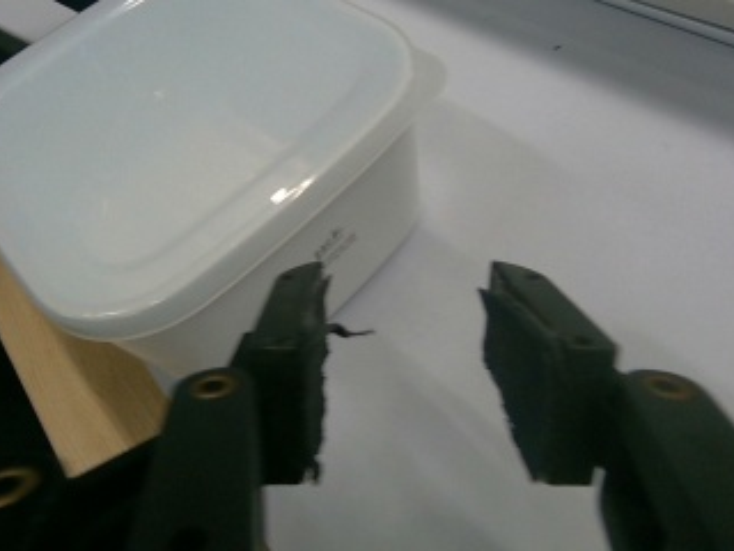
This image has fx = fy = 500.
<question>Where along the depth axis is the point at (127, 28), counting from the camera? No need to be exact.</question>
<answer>6 in or so.</answer>
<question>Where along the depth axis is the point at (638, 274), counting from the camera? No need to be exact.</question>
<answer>6 in or so.</answer>
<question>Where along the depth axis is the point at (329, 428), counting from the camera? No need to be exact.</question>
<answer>6 in or so.</answer>
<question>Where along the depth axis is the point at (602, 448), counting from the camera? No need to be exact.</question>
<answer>3 in or so.</answer>
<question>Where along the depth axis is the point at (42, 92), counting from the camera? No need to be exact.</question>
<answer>6 in or so.</answer>
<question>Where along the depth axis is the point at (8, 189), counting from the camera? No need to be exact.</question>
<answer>5 in or so.</answer>
